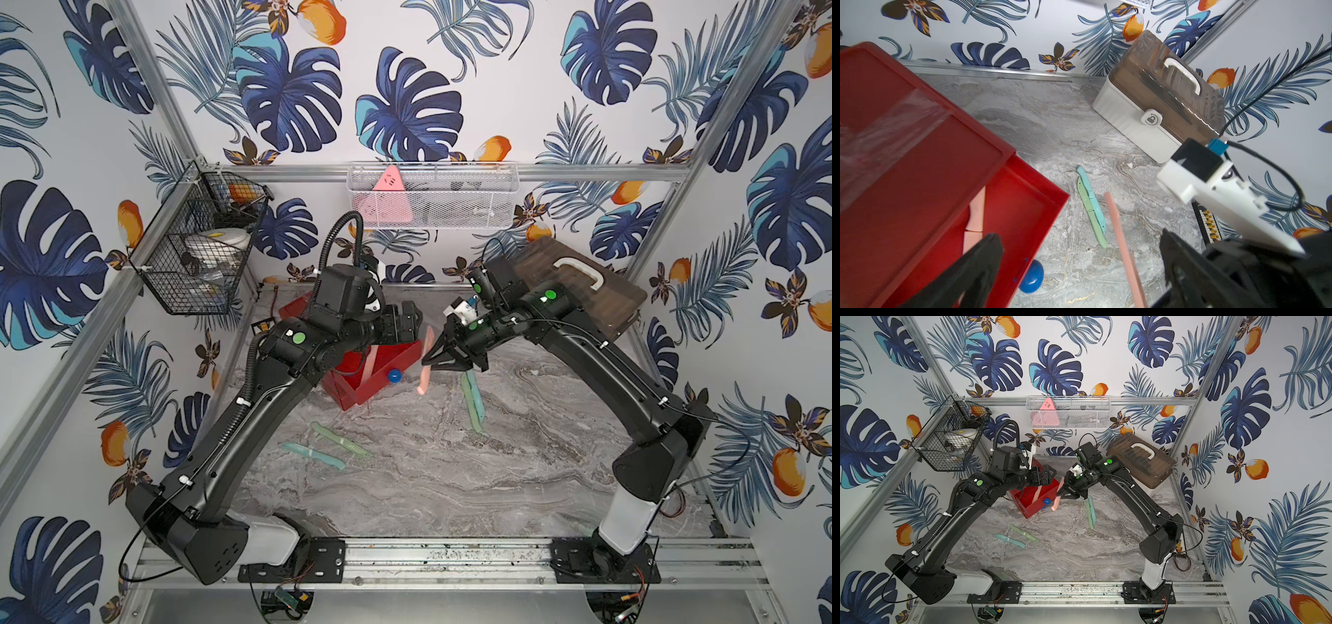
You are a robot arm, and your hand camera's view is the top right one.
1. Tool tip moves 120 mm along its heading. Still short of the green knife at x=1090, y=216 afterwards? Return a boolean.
True
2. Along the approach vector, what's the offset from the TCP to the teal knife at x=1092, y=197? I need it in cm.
Around 29.0 cm
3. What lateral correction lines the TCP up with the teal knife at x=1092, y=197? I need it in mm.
Right 26 mm
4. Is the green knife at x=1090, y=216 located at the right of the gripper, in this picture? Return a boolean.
True
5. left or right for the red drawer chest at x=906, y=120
Left
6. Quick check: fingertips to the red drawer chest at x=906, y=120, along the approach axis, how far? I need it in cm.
Around 11.2 cm
